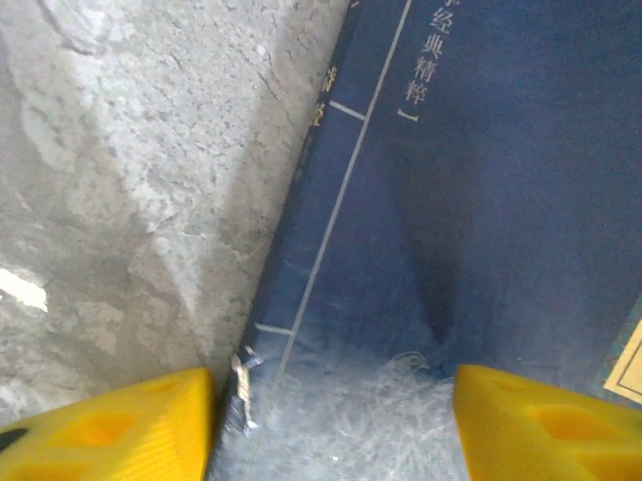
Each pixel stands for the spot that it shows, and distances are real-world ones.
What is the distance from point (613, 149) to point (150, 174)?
4.28 inches

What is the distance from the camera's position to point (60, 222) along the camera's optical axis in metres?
0.077

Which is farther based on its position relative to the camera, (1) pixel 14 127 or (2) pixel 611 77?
(2) pixel 611 77

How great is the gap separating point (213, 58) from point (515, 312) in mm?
91

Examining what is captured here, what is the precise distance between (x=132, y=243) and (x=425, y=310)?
0.066 meters

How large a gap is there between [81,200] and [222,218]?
27 millimetres

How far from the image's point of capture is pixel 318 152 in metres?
0.080

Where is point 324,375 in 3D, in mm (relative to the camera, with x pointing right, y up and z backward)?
(0, -30, -88)

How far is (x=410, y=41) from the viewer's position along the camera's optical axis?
0.079 meters

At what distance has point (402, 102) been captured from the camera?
3.18 inches

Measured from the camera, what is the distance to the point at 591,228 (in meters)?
0.098

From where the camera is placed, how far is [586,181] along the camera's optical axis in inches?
3.77

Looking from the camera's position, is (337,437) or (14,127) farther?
(337,437)

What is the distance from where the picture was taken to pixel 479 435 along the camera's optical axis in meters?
0.079

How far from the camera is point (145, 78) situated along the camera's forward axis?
7.7 cm

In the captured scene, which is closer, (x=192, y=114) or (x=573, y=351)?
(x=192, y=114)

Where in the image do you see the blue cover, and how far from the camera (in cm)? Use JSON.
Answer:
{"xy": [482, 200], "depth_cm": 8.9}

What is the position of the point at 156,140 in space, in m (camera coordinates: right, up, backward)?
(-0.034, 0.020, -0.080)
